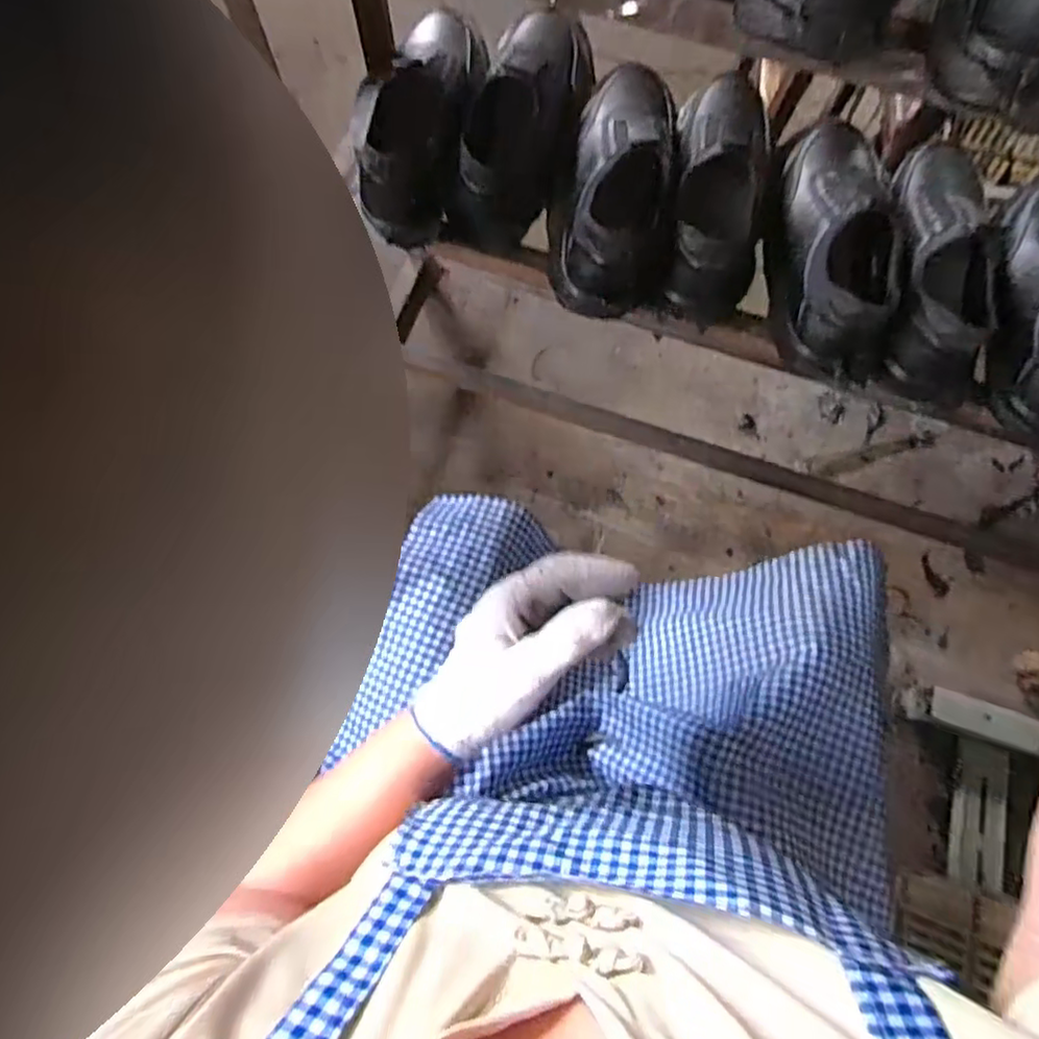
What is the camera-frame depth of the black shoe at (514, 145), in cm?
69.2
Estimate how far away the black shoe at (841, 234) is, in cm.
65.5
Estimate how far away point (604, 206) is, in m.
0.62
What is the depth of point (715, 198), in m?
0.63
